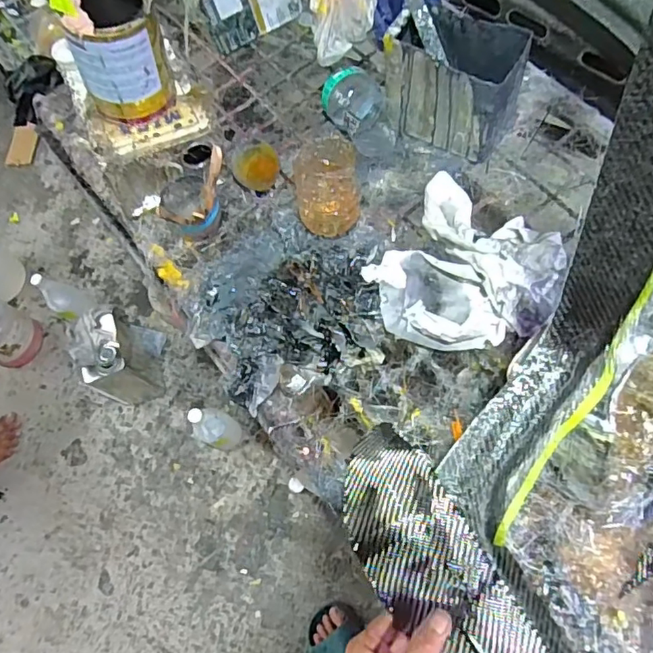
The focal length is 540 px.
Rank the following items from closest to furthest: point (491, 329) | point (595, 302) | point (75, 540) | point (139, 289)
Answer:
1. point (595, 302)
2. point (491, 329)
3. point (75, 540)
4. point (139, 289)

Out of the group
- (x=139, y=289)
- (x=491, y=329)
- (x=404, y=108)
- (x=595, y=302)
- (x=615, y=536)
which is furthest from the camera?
(x=139, y=289)

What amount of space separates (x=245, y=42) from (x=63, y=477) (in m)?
1.172

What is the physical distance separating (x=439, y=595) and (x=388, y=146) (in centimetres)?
57.6

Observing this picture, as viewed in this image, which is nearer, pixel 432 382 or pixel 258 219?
pixel 432 382

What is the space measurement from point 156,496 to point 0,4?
1103 mm

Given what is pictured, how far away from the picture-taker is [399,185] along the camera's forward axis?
73.5 cm

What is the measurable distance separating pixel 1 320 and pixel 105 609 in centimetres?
77.5

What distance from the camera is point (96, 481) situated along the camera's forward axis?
4.634 ft

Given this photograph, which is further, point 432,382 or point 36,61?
point 36,61

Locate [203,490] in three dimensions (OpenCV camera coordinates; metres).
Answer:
(-0.312, 0.416, 1.361)

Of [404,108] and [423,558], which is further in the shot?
[404,108]

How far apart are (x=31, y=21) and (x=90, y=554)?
1.184 m

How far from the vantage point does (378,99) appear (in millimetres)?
782

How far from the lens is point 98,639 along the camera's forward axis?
1276 mm

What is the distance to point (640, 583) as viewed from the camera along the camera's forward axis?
53.2 cm

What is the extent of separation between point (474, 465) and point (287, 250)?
388 millimetres

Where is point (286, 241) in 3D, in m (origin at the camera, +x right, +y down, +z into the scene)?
(-0.053, -0.113, 0.711)

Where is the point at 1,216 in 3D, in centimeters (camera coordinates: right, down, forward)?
(-109.0, -36.7, 180.0)

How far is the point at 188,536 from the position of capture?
1328 mm

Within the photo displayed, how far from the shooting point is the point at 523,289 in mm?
623

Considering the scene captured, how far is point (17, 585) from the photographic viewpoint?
1351 mm

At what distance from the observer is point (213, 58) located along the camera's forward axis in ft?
2.823
